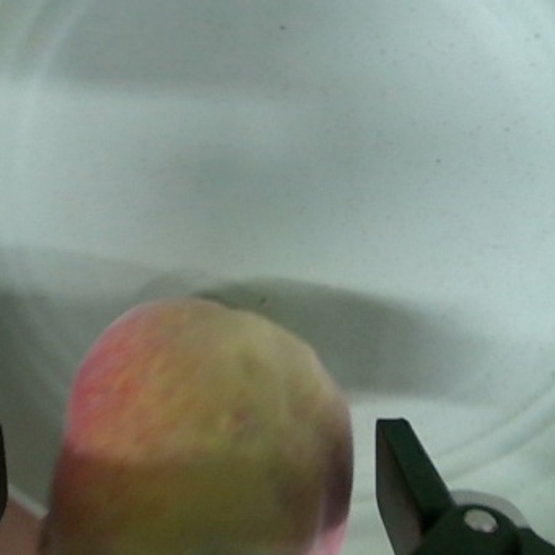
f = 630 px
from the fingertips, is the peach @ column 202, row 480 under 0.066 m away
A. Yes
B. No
A.
